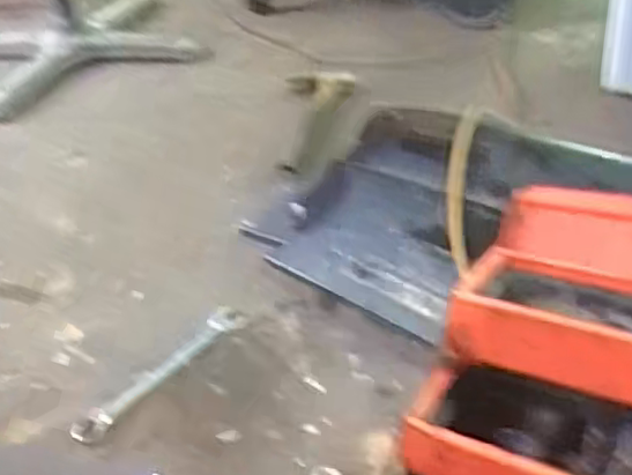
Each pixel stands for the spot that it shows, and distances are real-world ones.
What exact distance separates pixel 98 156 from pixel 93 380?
1.853ft

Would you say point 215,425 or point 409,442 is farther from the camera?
point 215,425

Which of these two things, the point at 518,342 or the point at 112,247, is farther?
the point at 112,247

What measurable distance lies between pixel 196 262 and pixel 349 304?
25.0cm

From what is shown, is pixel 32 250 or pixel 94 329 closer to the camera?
pixel 94 329

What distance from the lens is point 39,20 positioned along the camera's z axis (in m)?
1.908

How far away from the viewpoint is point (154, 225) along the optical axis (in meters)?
1.080

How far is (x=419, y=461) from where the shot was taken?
50.7 centimetres

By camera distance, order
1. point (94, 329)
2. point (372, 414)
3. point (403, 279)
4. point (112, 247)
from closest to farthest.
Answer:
point (372, 414) → point (403, 279) → point (94, 329) → point (112, 247)

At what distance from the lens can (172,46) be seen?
159.0cm

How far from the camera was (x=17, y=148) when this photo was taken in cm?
138.1

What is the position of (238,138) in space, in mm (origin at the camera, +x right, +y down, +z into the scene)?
(-129, -163, 1281)

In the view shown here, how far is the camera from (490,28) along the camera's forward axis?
4.979ft

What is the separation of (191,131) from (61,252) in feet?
1.270

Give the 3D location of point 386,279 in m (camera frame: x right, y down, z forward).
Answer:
(0.077, 0.046, 0.818)

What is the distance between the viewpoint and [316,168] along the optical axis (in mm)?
1051

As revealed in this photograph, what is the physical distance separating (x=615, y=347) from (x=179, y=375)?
0.460 metres

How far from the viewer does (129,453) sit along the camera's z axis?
709 mm

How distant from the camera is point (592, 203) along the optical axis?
626mm

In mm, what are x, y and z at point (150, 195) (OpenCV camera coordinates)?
(-248, -60, 1147)

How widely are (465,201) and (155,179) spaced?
532mm

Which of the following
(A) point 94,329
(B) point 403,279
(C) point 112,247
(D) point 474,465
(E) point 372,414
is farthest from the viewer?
(C) point 112,247

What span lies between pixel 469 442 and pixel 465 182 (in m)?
0.473
